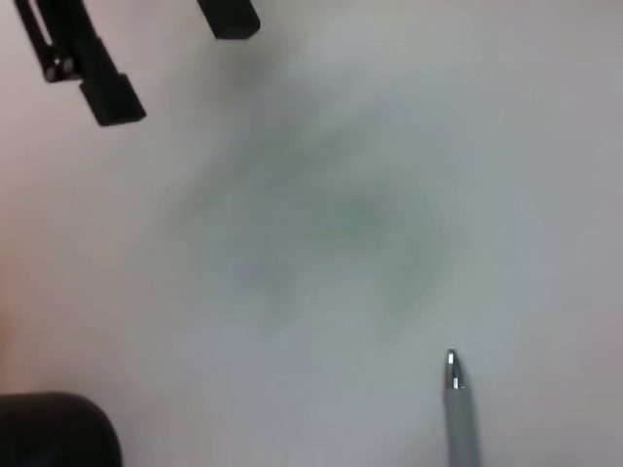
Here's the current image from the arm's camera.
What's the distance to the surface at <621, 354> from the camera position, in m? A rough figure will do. Approx. 0.24 m
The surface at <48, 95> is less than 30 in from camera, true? Yes
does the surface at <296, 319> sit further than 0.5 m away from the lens No
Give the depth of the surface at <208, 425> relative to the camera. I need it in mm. Approx. 284 mm
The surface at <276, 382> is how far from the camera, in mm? Approx. 280 mm
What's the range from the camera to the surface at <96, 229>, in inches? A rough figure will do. Approx. 13 in
